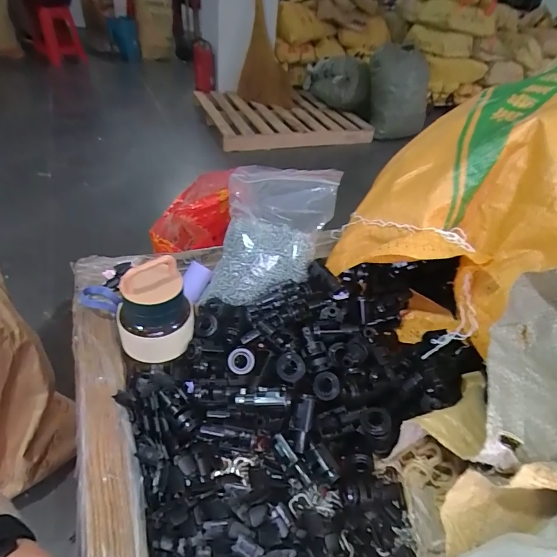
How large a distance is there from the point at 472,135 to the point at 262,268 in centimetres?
30.0

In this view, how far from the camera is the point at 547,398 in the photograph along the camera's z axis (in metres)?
0.314

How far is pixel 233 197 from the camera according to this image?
0.466 m

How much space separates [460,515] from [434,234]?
0.281 m

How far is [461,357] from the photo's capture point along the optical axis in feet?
1.520

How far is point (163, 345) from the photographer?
1.269 feet

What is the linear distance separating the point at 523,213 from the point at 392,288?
0.588 feet

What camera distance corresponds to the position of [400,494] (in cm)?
34.3

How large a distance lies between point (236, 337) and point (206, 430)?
0.107 metres

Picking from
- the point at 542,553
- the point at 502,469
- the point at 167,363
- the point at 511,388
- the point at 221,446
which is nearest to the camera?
the point at 542,553

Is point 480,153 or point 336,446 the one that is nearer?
point 336,446

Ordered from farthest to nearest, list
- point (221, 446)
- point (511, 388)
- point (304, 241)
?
1. point (304, 241)
2. point (221, 446)
3. point (511, 388)

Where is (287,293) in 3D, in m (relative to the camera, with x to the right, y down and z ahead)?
(0.011, 0.018, 0.455)

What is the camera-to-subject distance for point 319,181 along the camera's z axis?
50.7 centimetres

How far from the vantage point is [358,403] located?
35.7 cm

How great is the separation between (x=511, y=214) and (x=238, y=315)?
1.137ft

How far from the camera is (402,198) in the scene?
0.474 m

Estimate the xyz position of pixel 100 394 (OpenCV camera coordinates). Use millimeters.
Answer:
(-179, 116, 376)

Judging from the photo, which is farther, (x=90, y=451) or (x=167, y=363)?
(x=167, y=363)

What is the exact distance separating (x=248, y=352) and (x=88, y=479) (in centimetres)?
18.0

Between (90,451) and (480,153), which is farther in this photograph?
(480,153)

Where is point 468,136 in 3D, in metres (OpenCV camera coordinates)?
(0.229, -0.171, 0.452)

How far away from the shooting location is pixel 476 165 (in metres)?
0.431
